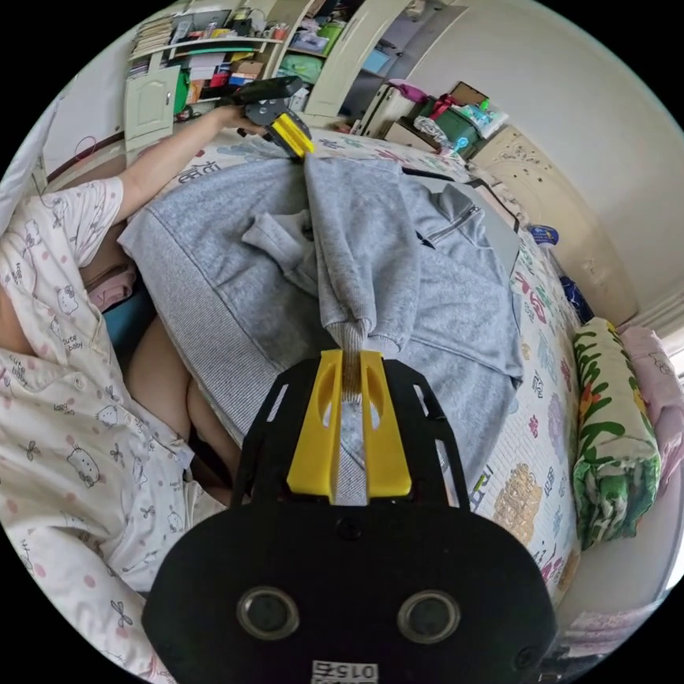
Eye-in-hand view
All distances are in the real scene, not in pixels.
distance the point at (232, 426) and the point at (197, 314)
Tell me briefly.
roughly 134 millimeters
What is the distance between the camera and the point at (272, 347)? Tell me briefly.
About 245 millimeters.
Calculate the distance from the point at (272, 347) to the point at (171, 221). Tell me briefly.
Around 270 millimeters, point to point.
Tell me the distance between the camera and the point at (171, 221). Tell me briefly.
Close to 262 millimeters.
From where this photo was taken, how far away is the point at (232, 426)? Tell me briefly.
The depth is 207 millimeters.
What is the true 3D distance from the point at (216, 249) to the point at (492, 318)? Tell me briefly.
My estimate is 549 millimeters.
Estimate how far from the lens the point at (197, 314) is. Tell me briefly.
Roughly 232 millimeters from the viewpoint.
